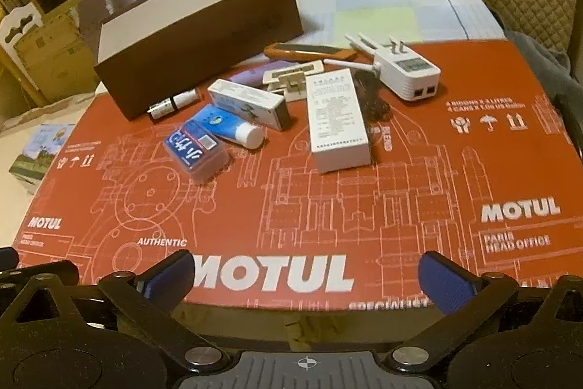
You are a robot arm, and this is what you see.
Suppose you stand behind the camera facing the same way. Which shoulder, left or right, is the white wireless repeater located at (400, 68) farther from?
Left.
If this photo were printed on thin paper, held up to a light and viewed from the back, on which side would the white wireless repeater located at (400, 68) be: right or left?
Left.
